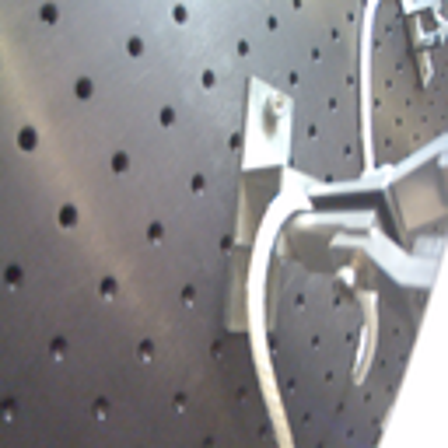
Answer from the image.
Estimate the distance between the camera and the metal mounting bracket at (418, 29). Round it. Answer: The depth is 28 cm.
